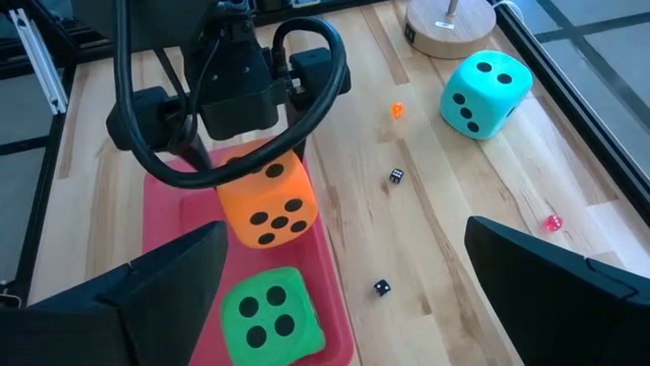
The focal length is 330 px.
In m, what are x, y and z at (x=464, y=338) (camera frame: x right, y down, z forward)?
(0.146, 0.160, 0.337)

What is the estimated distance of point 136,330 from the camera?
0.205ft

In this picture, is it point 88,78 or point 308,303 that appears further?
point 88,78

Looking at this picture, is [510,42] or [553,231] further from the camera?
[510,42]

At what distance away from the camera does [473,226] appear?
10.3cm

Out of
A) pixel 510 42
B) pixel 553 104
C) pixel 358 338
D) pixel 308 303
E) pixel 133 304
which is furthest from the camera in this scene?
pixel 510 42

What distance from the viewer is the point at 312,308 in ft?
0.972

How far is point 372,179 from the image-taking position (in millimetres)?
431

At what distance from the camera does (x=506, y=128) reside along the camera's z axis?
45.4 cm

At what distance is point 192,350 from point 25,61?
73.1cm

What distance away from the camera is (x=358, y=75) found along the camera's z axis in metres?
0.520

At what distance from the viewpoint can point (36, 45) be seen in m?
0.502

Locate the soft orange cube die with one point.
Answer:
[266, 199]

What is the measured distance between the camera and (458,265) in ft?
1.219

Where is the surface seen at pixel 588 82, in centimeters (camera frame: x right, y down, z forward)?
(126.1, -47.1, 155.2)

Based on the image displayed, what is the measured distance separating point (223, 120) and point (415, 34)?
425 mm

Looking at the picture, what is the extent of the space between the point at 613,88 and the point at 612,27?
1.508 feet

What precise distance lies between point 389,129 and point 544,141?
207mm
